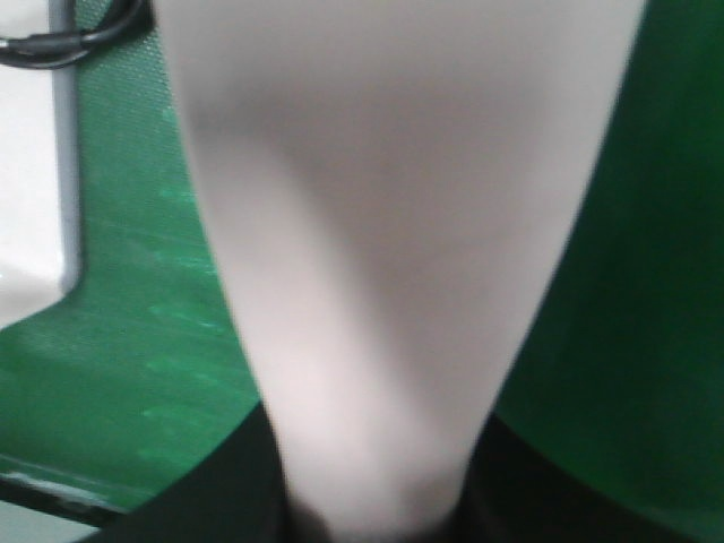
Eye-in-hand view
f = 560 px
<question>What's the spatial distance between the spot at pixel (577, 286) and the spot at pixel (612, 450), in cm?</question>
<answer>Estimated: 6.3 centimetres.</answer>
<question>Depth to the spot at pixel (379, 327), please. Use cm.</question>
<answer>I'd say 6.7 centimetres.</answer>
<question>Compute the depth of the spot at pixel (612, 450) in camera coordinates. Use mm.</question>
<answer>About 184 millimetres from the camera.</answer>
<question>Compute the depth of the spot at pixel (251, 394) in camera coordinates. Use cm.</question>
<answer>Around 18.4 centimetres.</answer>
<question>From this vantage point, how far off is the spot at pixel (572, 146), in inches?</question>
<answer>That's 2.5 inches.</answer>
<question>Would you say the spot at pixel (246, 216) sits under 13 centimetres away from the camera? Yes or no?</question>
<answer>yes</answer>
